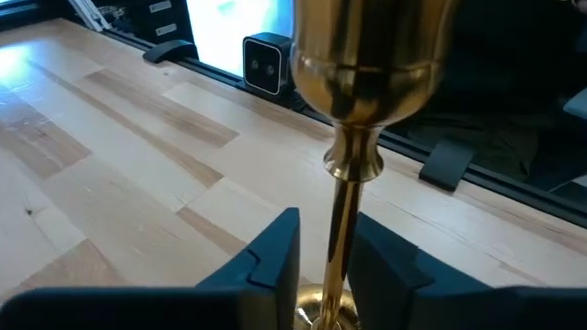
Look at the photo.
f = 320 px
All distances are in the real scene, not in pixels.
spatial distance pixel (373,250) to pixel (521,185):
0.208 m
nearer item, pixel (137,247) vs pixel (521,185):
Pixel (137,247)
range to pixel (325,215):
0.213 m
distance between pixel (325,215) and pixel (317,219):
0.007 m
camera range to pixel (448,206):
0.217 m
